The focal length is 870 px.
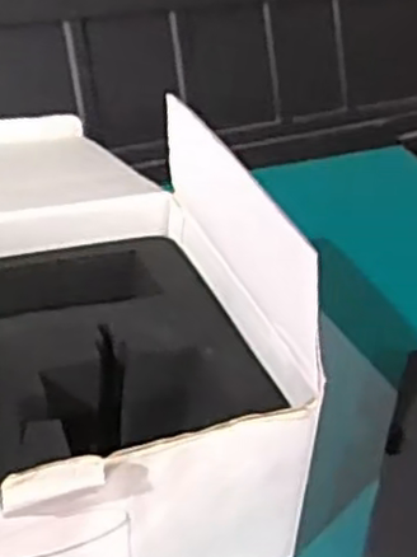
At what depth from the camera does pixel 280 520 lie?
0.466m

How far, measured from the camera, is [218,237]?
19.90 inches

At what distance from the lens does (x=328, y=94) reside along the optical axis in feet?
4.039

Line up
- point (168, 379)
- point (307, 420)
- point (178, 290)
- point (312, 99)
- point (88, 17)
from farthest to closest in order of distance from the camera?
1. point (312, 99)
2. point (88, 17)
3. point (178, 290)
4. point (168, 379)
5. point (307, 420)

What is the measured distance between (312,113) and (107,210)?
0.728m

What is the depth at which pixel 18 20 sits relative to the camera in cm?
98.9

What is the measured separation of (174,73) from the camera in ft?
3.676

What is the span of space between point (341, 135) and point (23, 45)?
47.6cm

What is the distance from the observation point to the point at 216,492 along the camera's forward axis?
0.419 metres

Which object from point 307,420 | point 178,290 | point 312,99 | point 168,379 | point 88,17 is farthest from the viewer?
point 312,99

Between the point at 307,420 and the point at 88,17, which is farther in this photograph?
the point at 88,17

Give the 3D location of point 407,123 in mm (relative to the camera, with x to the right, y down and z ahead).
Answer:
(299, -232, 1295)

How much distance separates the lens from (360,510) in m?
0.503

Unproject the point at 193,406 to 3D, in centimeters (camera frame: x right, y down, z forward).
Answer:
(-0.7, 6.9, 47.2)

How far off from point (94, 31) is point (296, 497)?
74.1 centimetres

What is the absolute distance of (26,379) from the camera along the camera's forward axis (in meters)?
0.457

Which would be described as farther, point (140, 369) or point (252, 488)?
point (140, 369)

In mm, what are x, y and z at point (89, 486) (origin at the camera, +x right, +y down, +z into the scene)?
(-48, 85, 363)

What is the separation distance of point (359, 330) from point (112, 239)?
232 millimetres

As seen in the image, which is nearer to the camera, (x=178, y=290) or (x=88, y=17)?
(x=178, y=290)

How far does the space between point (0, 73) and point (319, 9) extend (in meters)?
0.451

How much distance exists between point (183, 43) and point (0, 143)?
0.461 metres

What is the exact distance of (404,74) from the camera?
1281mm
